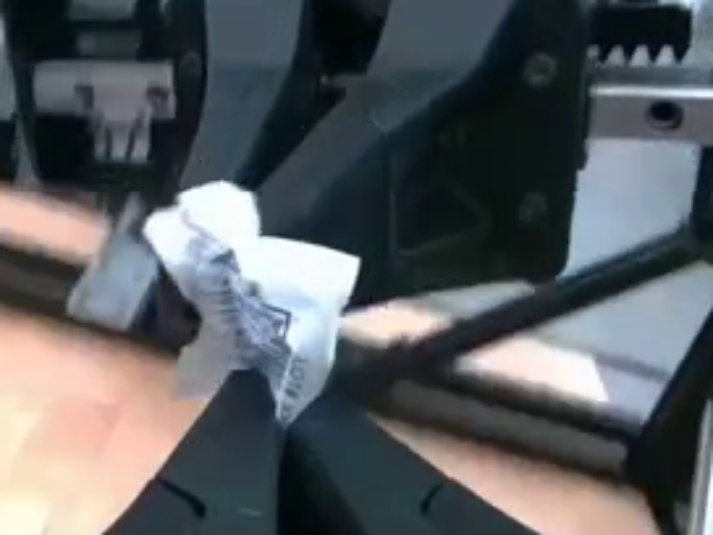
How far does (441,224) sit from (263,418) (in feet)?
0.244

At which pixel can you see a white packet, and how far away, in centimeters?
(242,284), 10.5 centimeters

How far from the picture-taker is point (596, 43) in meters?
0.167

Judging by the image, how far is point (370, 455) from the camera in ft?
0.266

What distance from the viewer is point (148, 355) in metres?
0.614

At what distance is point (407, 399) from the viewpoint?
644mm

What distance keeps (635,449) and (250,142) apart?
59.1 cm

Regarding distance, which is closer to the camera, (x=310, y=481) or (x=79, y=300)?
(x=310, y=481)

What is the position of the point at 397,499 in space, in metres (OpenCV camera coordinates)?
(0.003, 0.019, 0.072)

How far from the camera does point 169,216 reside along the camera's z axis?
10.9cm

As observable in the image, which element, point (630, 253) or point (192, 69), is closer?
point (192, 69)

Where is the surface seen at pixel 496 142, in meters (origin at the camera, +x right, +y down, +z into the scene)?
(0.023, -0.022, 0.154)

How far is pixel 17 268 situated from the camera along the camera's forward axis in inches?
24.96

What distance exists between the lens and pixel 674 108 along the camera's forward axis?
163 mm

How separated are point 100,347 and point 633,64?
50.2 cm

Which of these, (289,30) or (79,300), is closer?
(289,30)

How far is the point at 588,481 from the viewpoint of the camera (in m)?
0.654

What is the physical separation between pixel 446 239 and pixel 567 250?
0.022m
